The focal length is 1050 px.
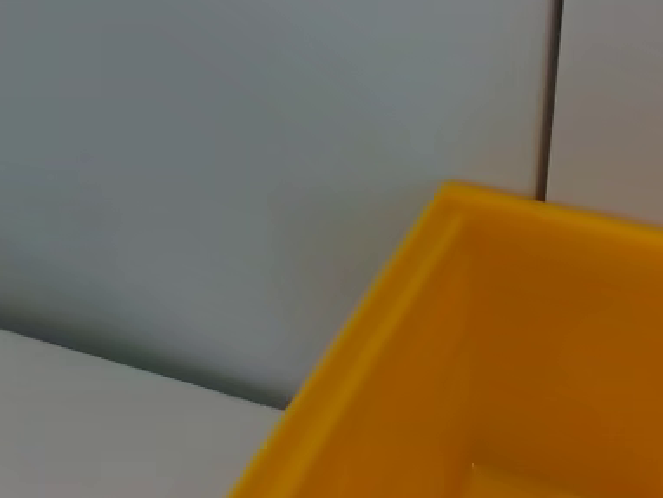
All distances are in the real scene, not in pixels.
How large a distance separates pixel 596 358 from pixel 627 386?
0.01m

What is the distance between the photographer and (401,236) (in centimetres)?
36.3

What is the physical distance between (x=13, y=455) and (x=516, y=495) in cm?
19.2

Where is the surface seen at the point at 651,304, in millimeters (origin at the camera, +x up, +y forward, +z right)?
(-17, 311, 96)

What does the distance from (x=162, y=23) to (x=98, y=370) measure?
0.538ft

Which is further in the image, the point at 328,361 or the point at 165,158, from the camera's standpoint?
the point at 165,158

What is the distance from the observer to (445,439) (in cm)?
34.8

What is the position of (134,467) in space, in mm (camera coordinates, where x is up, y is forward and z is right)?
(-83, 405, -74)

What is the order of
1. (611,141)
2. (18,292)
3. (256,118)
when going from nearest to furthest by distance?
(611,141) < (256,118) < (18,292)

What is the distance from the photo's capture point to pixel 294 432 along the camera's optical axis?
0.25 metres

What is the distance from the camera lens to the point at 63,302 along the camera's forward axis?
1.525ft

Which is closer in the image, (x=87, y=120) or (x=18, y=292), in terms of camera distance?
(x=87, y=120)

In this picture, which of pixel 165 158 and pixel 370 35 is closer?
pixel 370 35

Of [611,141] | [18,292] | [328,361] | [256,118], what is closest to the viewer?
[328,361]

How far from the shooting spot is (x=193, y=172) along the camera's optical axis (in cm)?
38.7

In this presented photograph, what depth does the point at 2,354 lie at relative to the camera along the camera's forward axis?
46.1 cm

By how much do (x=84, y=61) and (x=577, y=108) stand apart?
0.582ft

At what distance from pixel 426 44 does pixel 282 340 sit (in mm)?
152

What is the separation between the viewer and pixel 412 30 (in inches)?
12.33

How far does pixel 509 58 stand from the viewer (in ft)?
1.00

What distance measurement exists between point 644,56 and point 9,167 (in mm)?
258

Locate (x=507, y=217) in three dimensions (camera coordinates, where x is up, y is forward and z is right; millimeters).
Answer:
(9, 316, 53)

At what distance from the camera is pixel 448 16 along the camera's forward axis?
1.002 ft
